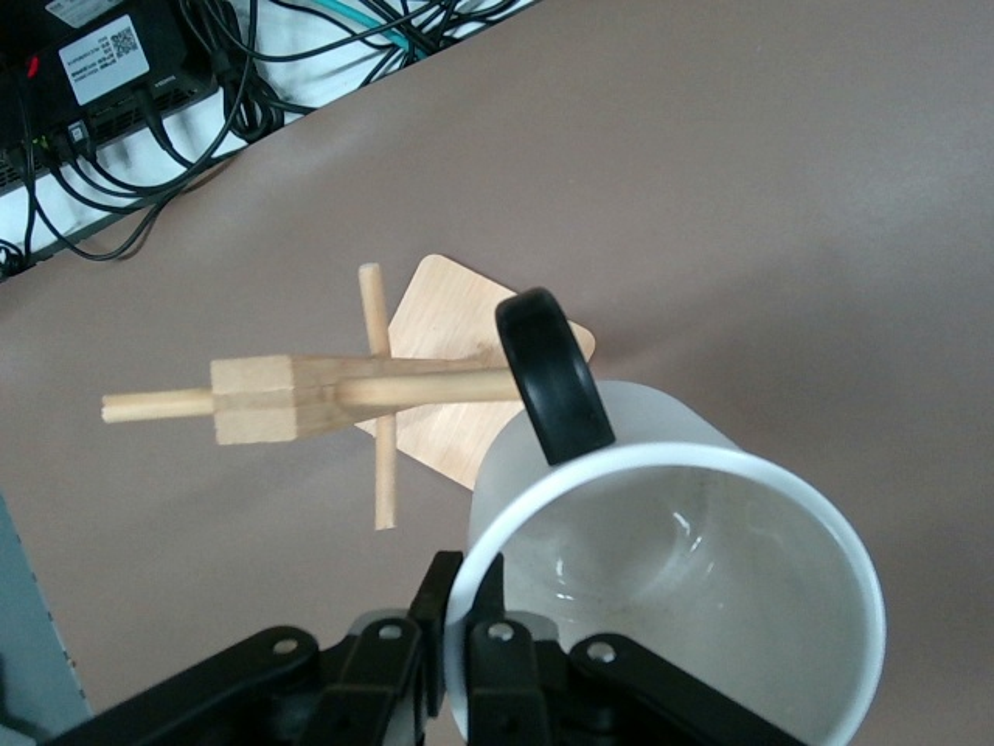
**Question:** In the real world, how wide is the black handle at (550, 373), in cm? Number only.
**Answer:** 1.5

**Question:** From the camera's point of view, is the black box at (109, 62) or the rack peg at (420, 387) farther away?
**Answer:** black box

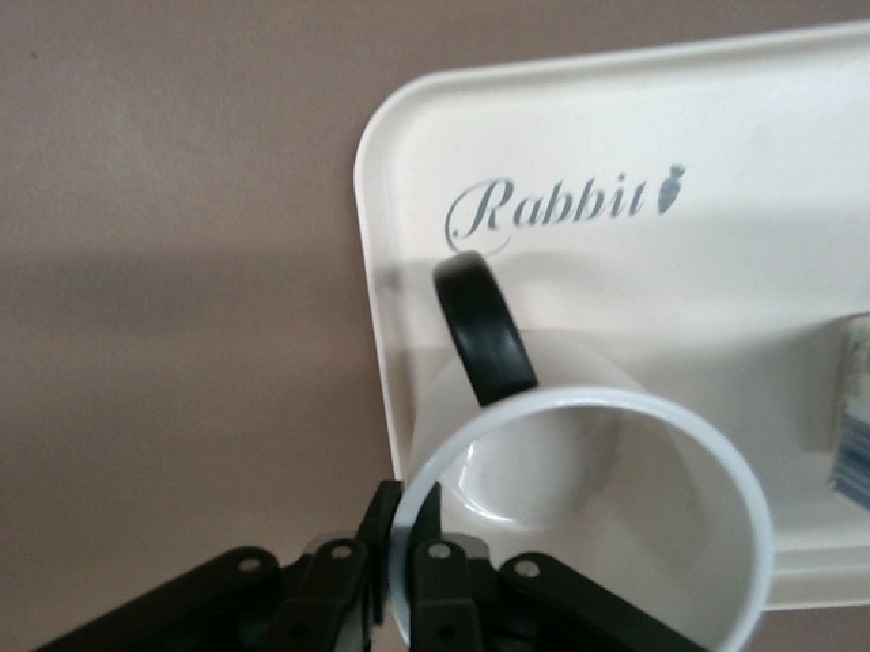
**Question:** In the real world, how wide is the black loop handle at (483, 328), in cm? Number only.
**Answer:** 1.5

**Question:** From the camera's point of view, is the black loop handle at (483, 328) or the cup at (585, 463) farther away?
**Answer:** cup

